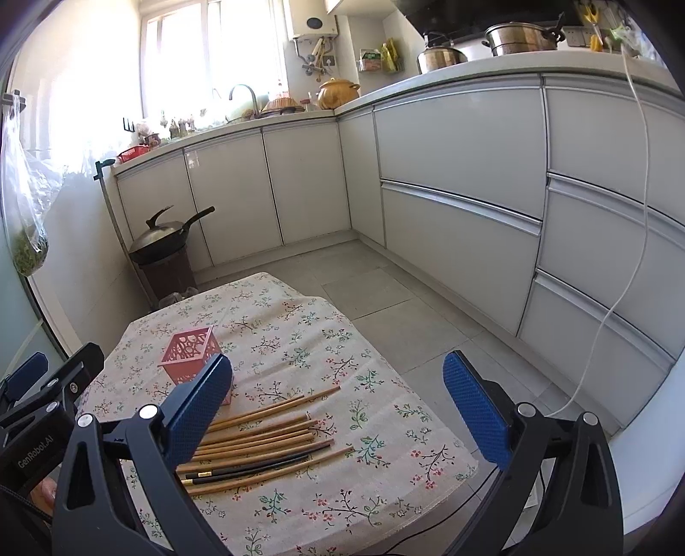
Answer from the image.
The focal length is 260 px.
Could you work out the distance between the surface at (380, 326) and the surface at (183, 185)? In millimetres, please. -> 1110 mm.
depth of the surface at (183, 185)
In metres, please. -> 1.065 m.
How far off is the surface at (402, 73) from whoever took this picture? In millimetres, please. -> 1261 mm.
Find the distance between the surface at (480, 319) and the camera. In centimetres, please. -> 76.3 cm.
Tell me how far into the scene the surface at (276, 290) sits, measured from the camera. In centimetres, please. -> 61.4 cm.
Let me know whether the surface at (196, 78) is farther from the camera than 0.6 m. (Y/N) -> Y.
